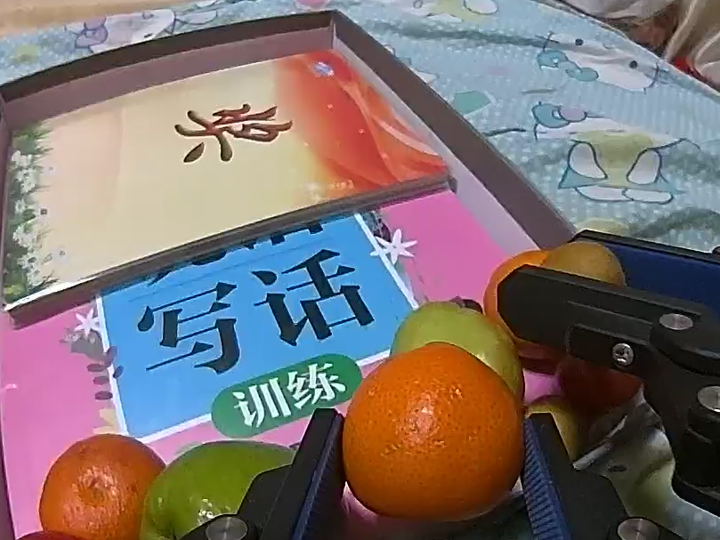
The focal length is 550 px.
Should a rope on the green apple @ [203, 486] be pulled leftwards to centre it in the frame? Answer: no
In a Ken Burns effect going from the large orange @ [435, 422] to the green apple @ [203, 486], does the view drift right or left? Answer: left
